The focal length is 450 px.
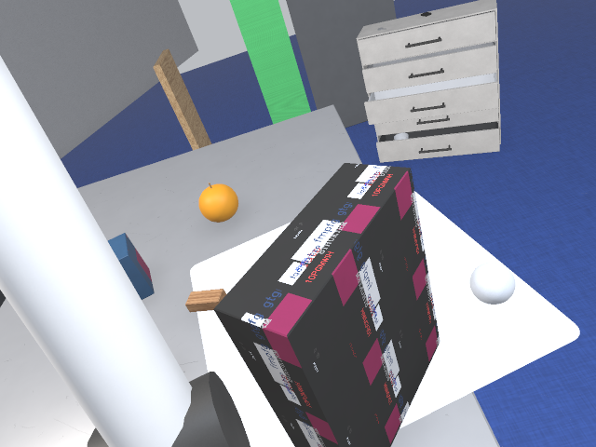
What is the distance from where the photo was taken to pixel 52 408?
1.724 feet

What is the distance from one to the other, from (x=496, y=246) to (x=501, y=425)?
62.6 centimetres

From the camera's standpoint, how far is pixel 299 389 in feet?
0.898

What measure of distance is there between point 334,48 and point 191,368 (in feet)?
6.834

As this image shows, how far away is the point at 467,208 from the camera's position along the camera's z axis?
168.5 cm

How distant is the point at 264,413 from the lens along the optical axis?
0.439 metres

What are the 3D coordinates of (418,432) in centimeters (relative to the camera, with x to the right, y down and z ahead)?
(10.3, 17.9, 38.1)

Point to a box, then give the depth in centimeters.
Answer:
(340, 312), 27.5 centimeters

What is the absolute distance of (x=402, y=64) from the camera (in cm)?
181.7

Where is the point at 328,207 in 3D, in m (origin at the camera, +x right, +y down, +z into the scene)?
(0.022, -0.012, 0.317)

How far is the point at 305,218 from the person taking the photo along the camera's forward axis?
1.030 ft

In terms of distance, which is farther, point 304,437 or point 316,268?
point 304,437

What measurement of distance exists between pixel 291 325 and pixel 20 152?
0.497 feet

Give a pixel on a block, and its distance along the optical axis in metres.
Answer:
[204,300], 0.573 metres

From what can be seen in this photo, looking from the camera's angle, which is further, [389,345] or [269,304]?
[389,345]

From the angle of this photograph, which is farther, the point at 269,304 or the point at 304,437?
the point at 304,437

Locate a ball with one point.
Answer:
[492, 283]

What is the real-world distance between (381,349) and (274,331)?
125 mm

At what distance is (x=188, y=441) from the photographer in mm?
236

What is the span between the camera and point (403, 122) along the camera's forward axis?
6.598 ft
